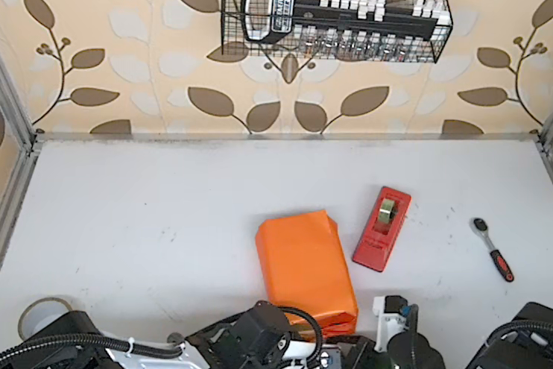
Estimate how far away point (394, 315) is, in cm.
83.7
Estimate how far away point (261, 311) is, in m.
0.71
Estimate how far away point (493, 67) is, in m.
1.12
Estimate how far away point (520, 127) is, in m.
1.24
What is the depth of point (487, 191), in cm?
113.7
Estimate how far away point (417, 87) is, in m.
1.16
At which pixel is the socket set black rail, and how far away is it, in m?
(346, 22), 0.855 m
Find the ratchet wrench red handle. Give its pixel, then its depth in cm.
(479, 224), 106.0 cm
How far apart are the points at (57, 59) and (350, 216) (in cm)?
66.8
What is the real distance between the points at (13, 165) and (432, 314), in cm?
94.5
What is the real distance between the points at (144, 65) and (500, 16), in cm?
69.4
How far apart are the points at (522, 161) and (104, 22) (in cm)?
92.2
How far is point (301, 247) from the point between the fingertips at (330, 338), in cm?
16.4
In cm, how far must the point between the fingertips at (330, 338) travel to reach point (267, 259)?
17.1
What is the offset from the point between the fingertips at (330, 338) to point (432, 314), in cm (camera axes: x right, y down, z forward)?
18.5, -3.1, 4.2
